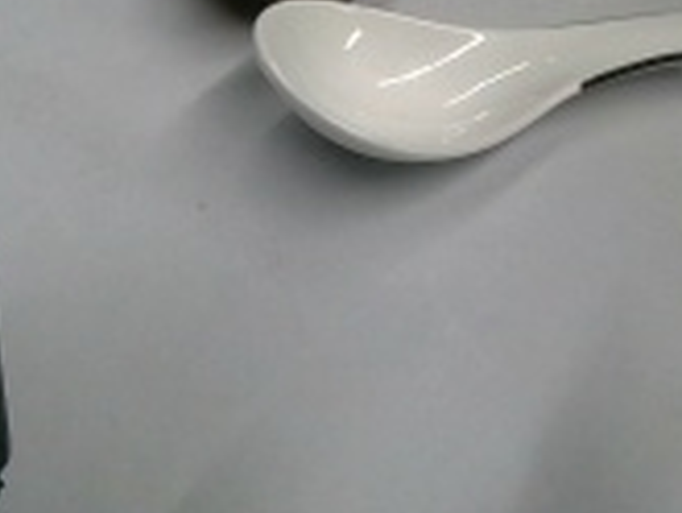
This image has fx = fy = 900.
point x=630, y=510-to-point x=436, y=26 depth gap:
1.8 inches.
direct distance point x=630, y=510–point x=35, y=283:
4.0 inches.
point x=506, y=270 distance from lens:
6.5 inches.
